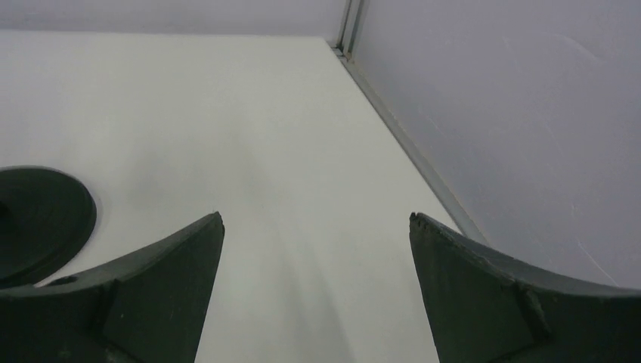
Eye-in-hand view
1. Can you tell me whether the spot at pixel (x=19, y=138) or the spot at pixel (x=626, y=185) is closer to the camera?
The spot at pixel (x=626, y=185)
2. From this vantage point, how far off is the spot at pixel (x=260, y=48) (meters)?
0.510 m
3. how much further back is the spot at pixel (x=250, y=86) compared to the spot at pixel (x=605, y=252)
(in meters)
0.162 m
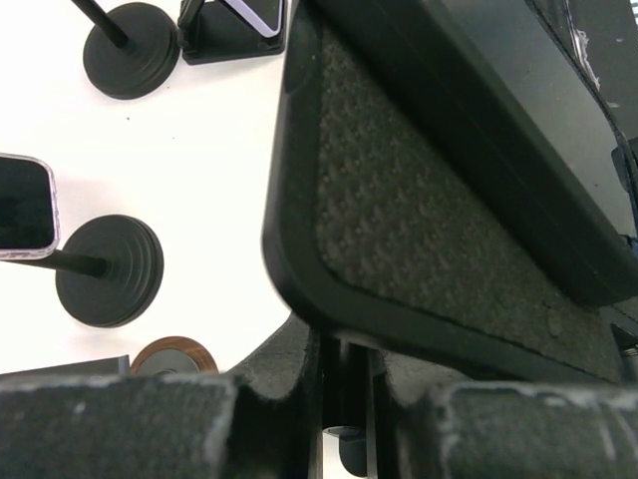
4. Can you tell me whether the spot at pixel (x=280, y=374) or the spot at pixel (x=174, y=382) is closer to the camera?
The spot at pixel (x=174, y=382)
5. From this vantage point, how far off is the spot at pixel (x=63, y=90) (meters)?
0.515 m
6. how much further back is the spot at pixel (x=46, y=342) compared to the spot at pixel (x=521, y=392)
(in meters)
0.418 m
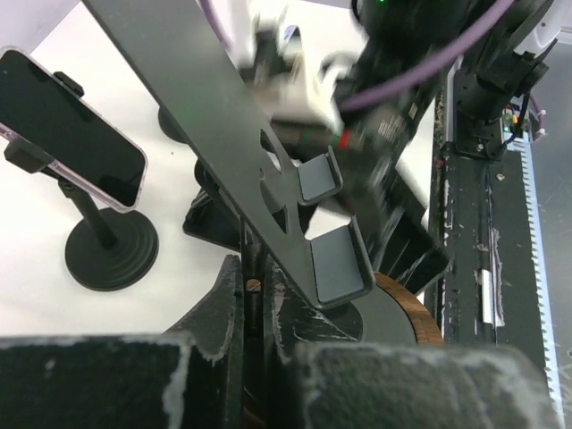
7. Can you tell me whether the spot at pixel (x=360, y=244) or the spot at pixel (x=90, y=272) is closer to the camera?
The spot at pixel (x=360, y=244)
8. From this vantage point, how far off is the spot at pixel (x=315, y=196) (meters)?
0.132 m
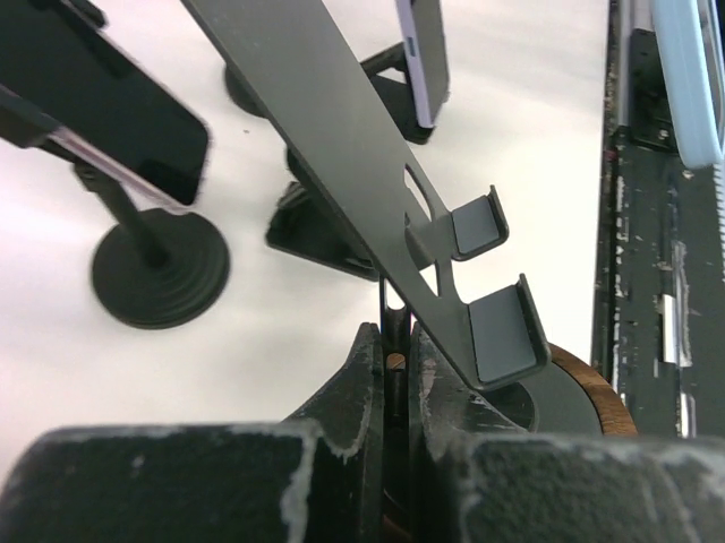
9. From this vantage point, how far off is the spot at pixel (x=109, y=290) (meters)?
0.418 m
